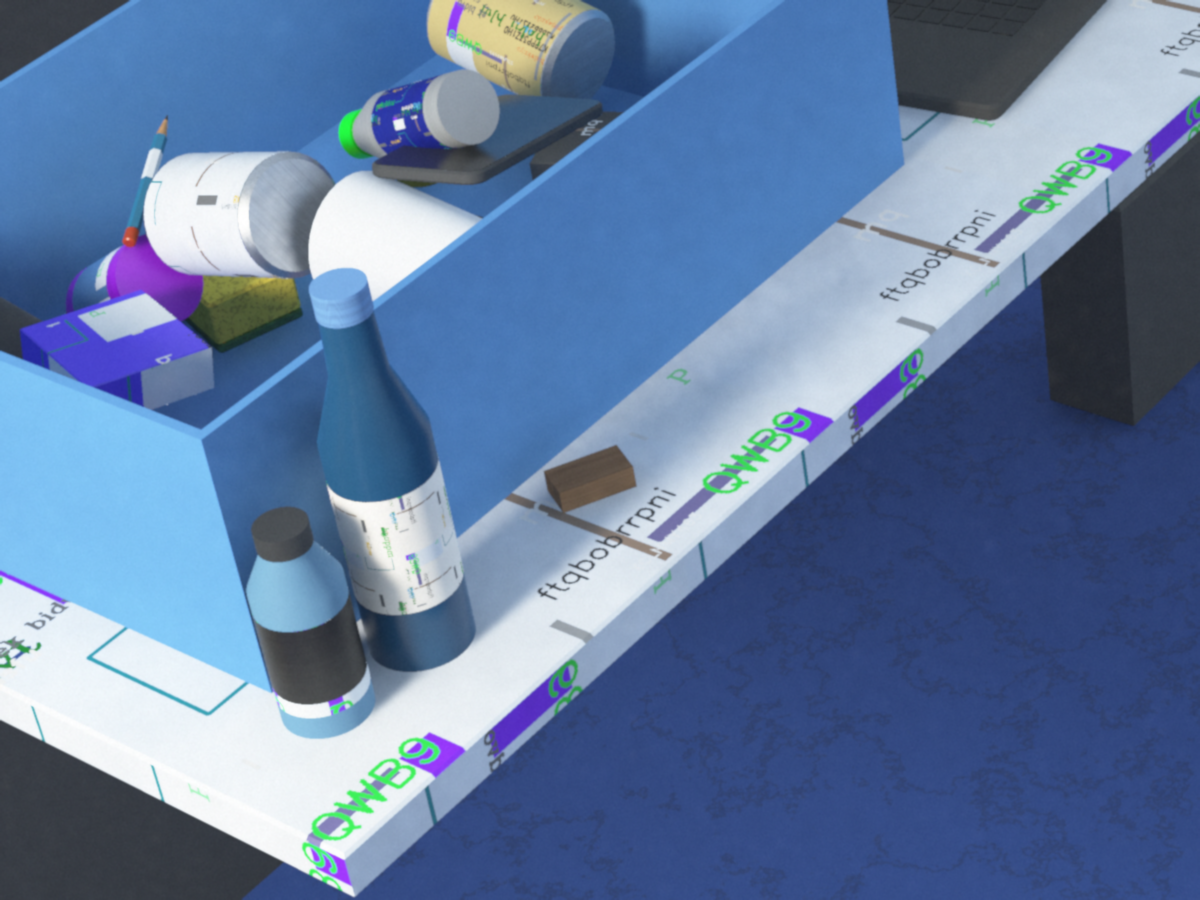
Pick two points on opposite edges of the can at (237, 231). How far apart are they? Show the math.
Actual size ≈ 7.2 cm
Edge pixels: (236, 275), (241, 152)
Size in the image = √((241 − 236)² + (275 − 152)²) = 123 px
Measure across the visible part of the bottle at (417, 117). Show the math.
Actual size ≈ 3.9 cm
Edge pixels: (409, 84), (425, 147)
Size in the image = √((425 − 409)² + (147 − 84)²) = 65 px
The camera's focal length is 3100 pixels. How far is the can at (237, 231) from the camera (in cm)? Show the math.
Distance = focal length × actual size ÷ size in the image = 3100 × 7.2 ÷ 123 = 181.5 cm
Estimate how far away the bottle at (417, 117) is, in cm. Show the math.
Distance = focal length × actual size ÷ size in the image = 3100 × 3.9 ÷ 65 = 186.0 cm
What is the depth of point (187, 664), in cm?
170.5
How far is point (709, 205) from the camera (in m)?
1.862
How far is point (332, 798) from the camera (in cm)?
159.7
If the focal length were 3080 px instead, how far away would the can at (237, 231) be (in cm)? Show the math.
Distance = focal length × actual size ÷ size in the image = 3080 × 7.2 ÷ 123 = 180.3 cm
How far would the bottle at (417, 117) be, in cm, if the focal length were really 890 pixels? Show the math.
Distance = focal length × actual size ÷ size in the image = 890 × 3.9 ÷ 65 = 53.4 cm
